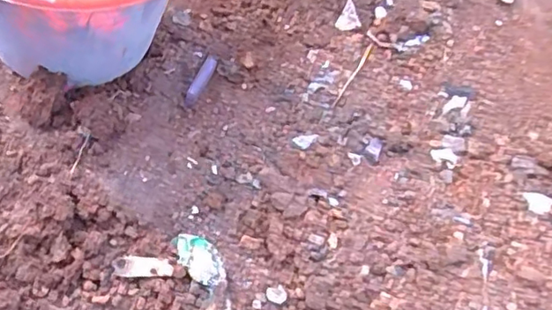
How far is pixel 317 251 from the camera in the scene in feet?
1.725

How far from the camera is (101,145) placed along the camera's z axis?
52.8 cm

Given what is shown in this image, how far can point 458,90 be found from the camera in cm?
70.2

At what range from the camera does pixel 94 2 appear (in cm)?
42.6

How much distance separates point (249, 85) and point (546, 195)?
0.314m

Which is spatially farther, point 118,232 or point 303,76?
point 303,76

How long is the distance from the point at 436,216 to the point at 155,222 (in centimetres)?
26.9

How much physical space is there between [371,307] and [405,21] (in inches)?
14.32

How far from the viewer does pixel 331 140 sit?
24.10 inches

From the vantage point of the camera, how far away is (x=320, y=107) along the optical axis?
25.26 inches

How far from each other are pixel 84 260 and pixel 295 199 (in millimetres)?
201

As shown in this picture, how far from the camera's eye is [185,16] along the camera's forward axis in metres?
0.682

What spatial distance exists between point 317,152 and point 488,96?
0.767 feet

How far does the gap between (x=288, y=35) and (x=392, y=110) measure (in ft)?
0.502

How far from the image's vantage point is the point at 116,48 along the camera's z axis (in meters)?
0.538

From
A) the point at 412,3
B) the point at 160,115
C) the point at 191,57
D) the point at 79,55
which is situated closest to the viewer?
the point at 79,55

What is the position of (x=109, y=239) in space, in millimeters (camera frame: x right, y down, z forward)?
(-145, 73, 485)

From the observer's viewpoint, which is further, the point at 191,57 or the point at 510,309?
the point at 191,57

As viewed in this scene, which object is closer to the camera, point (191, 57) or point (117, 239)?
point (117, 239)

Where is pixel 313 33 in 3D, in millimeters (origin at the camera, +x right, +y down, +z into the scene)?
(41, -149, 718)

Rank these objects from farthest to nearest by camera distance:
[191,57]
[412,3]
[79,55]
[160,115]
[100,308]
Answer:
[412,3]
[191,57]
[160,115]
[79,55]
[100,308]

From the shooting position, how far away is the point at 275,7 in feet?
2.408

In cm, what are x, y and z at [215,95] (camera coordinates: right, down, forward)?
(-6.9, -6.6, 63.3)
